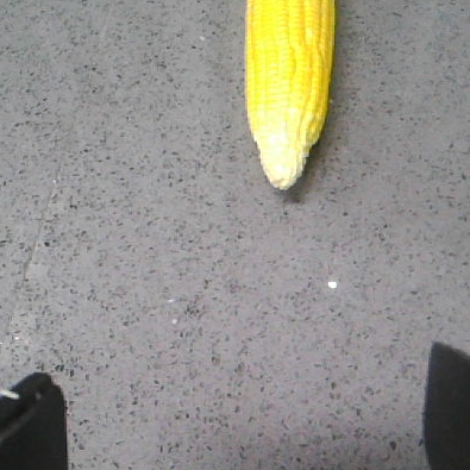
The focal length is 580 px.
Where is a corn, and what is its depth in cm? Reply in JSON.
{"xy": [290, 11], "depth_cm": 31.0}
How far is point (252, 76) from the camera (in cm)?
30.4
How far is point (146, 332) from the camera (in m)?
0.269
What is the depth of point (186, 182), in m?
0.310
